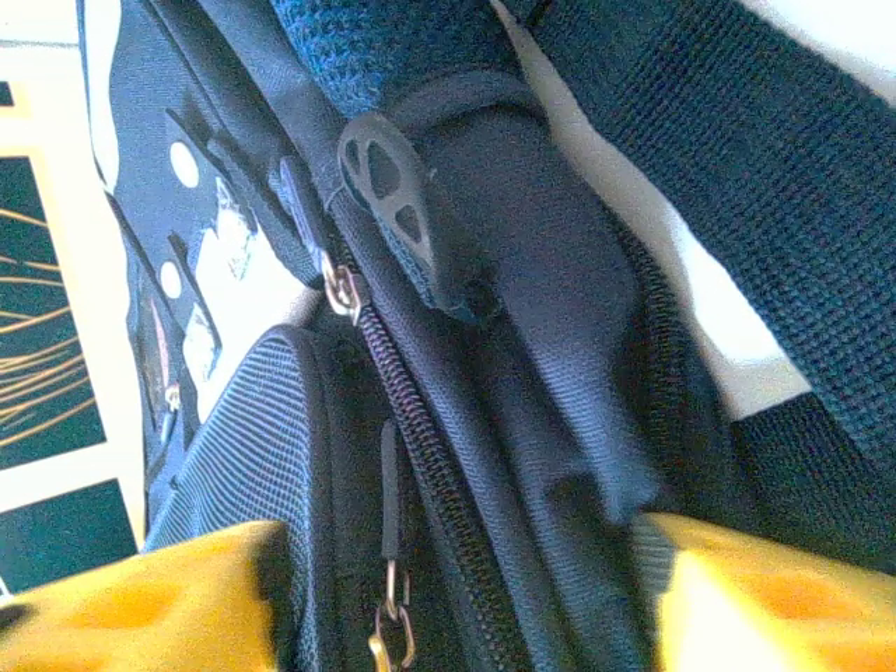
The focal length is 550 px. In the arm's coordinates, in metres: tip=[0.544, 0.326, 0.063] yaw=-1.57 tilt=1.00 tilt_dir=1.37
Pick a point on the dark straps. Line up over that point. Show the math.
Dark straps: pixel (730, 168)
Going straight down, the gripper lands at: (459, 546)
Gap right in the image ≈ 0.018 m
Gap up in the image ≈ 0.060 m
Image right, in the arm's axes = (cos(yaw), sin(yaw)) = (cos(-1.57), sin(-1.57)) = (0.001, -1.000)
Image up, in the arm's axes = (-sin(yaw), cos(yaw)) = (1.000, 0.001)
Move = gap right × image right + gap up × image up = 0.018 × (0.001, -1.000) + 0.060 × (1.000, 0.001) = (0.060, -0.018) m
Target = tip + move = (0.544, 0.326) + (0.060, -0.018) = (0.604, 0.308) m
Length of the move = √(0.060² + (-0.018)²) = 0.063 m
Lined up to begin with (within 0.02 m)? 0.063 ≥ 0.02, so no
